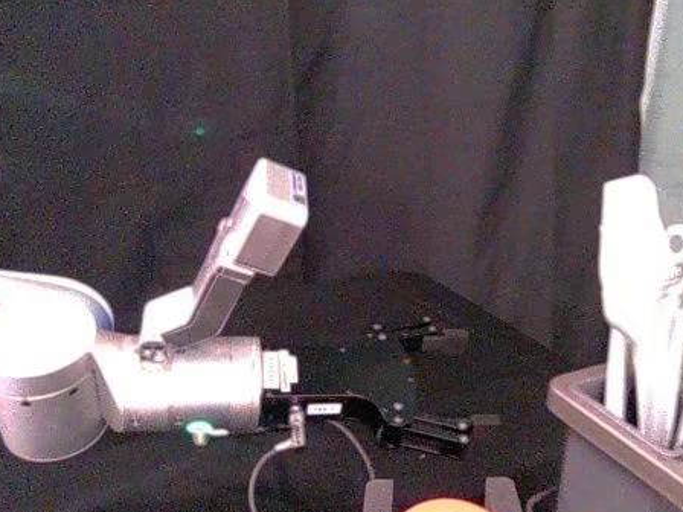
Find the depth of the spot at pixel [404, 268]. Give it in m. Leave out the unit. 0.902
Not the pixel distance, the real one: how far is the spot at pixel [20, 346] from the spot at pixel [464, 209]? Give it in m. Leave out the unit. 0.662
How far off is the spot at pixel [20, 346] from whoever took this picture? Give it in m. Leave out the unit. 0.325
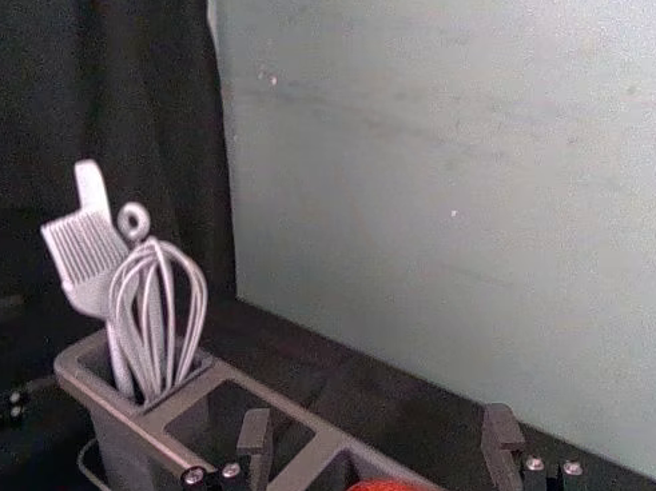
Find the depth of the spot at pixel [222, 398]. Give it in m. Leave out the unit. 0.289
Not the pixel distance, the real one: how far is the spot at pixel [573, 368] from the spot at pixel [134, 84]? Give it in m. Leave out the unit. 0.793
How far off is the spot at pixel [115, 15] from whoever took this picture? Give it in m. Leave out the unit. 0.758
